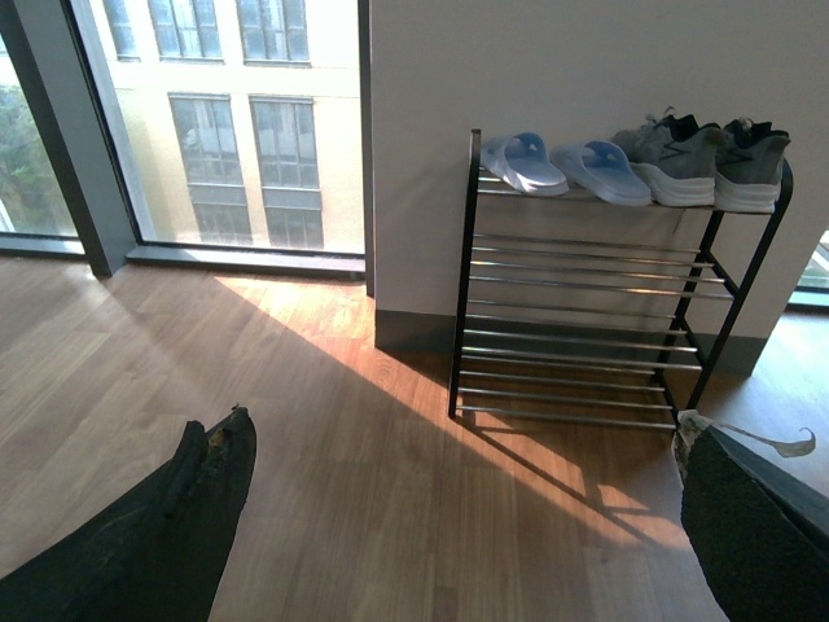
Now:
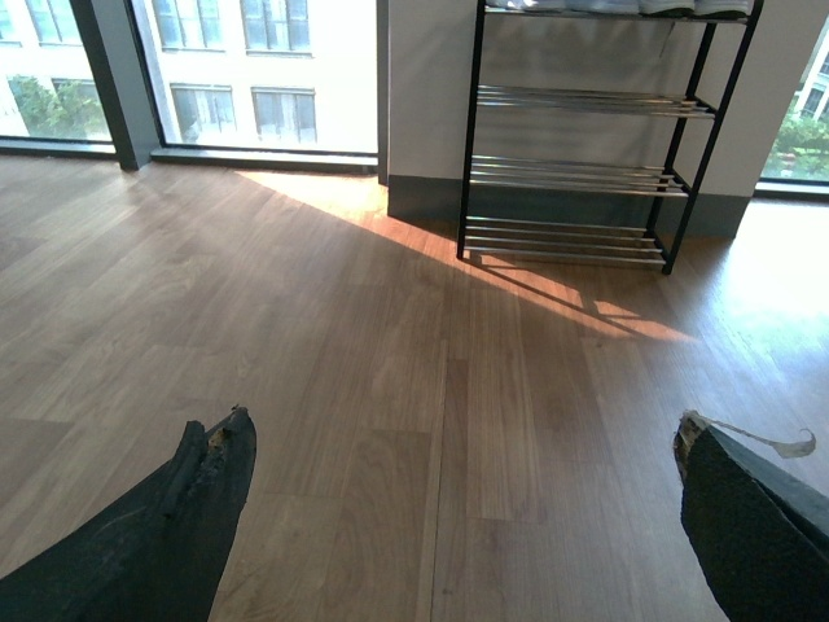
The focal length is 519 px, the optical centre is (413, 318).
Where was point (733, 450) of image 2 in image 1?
on the gripper
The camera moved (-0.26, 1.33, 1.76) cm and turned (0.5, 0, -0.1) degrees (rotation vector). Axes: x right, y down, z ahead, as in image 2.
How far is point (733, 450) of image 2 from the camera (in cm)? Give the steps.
Same point in image 1: it moves with the camera, so can't triangulate
Estimated depth ~ 8.4 cm
